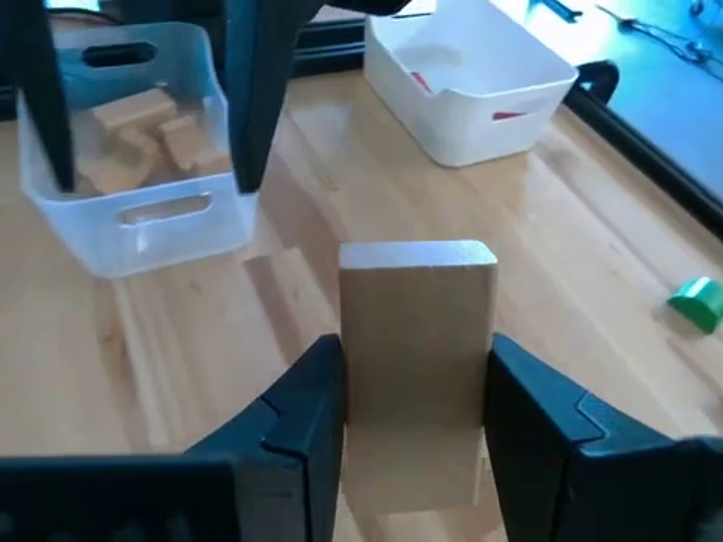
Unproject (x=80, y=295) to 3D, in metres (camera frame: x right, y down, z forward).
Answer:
(-0.189, 0.017, 0.328)

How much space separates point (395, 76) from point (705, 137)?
2.38 metres

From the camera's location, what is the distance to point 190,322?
1.071 ft

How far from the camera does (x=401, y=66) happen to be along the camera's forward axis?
1.489 ft

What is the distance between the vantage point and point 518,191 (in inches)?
17.86

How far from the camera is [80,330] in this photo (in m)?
0.31

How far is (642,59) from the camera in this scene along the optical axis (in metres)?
2.63

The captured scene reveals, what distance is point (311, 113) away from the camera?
0.49 meters

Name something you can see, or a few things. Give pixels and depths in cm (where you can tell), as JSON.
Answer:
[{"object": "plain wood block", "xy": [419, 325], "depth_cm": 9.2}, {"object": "clear bin", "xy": [136, 211]}]

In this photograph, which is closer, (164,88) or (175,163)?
(175,163)

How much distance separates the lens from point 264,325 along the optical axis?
0.33m

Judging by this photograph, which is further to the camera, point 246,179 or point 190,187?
point 190,187

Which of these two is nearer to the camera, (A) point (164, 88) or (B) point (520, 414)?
(B) point (520, 414)

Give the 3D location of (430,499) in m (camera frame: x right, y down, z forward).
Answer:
(0.015, 0.050, 0.107)

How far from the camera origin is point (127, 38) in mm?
403

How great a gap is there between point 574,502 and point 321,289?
0.30 metres

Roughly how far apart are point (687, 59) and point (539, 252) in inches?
120.89

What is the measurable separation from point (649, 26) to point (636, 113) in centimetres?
101.0
